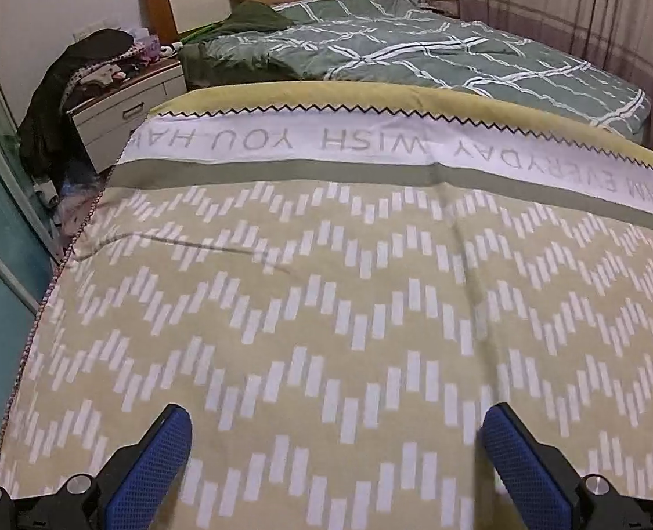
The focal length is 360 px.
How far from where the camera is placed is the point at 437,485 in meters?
0.094

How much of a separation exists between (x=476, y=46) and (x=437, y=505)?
62.53 inches

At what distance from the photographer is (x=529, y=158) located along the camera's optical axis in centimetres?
21.4

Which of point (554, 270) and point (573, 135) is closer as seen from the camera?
point (554, 270)

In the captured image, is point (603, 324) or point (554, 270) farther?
point (554, 270)

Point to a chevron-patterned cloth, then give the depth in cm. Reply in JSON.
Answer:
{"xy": [335, 307], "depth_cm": 14.2}

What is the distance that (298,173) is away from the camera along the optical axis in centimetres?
20.3

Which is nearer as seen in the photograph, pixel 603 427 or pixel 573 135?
pixel 603 427

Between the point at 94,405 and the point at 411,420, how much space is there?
12.4 centimetres

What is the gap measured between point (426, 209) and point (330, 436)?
0.405 ft

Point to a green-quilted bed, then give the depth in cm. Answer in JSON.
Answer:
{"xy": [422, 51], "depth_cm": 102.7}

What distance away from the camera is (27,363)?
0.413ft

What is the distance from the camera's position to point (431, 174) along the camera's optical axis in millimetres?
200

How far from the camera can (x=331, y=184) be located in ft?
0.641

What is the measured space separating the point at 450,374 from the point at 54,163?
1.874 m

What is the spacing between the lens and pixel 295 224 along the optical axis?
175 millimetres

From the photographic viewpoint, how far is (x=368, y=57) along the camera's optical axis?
935 millimetres

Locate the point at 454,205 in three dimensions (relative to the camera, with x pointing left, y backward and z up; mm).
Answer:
(-69, -183, 33)

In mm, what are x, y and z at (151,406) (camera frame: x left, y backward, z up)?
(66, -114, -51)
